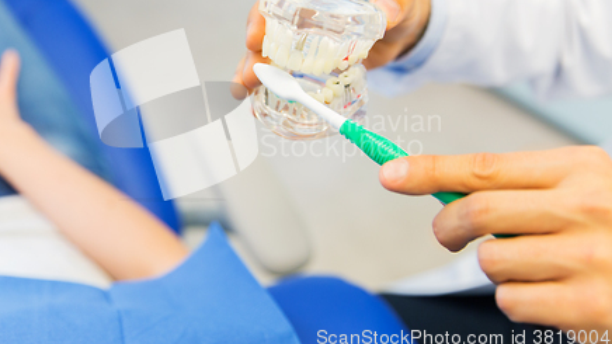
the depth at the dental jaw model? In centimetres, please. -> About 36.7 centimeters from the camera.
